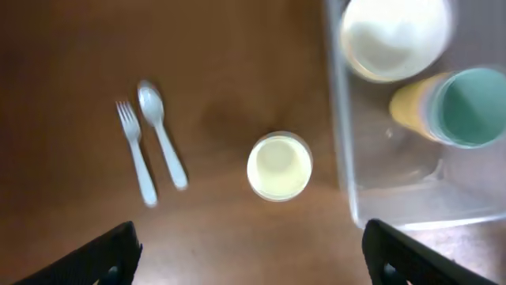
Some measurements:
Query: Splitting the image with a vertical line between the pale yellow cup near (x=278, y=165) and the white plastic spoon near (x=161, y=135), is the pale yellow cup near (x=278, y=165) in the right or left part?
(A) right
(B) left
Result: A
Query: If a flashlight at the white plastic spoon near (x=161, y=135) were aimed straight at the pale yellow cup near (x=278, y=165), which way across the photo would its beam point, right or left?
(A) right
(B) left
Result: A
